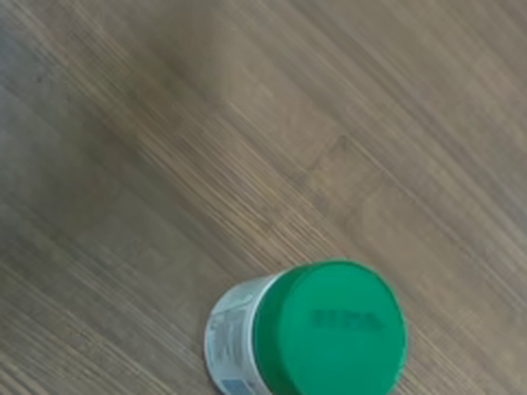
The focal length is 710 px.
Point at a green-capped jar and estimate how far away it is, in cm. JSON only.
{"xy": [303, 332], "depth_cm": 29.4}
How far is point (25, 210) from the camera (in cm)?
33.2
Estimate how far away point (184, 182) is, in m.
0.374
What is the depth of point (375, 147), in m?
0.442
